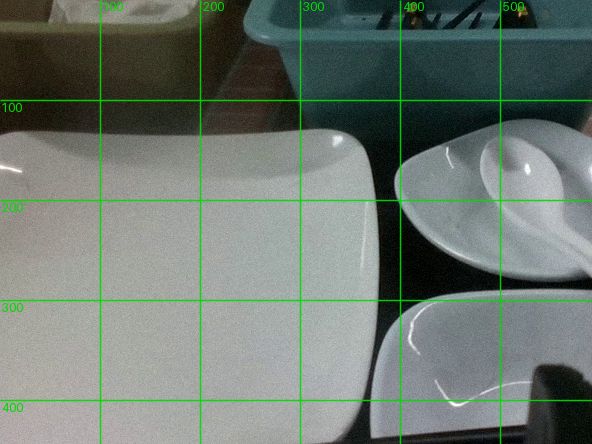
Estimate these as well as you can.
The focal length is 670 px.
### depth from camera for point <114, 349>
32.3cm.

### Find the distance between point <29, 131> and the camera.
43.9cm.

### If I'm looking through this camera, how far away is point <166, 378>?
30.6cm.

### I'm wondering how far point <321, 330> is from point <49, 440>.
12.2cm.

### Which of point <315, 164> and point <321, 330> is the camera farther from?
Point <315, 164>.

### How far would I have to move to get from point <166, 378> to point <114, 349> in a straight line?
3.4cm.

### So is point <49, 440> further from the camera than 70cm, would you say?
Nope.

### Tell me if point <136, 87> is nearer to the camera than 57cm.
Yep.

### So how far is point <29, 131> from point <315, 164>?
18.0cm.

